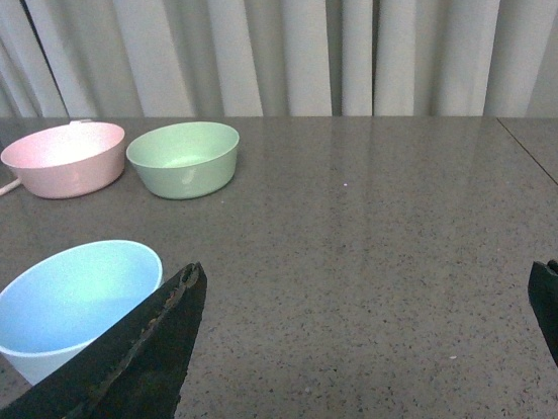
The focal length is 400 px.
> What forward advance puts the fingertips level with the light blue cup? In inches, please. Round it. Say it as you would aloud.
Four inches.
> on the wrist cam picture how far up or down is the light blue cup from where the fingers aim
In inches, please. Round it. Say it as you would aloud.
Four inches down.
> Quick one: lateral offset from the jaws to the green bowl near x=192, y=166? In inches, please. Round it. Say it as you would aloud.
Five inches left.
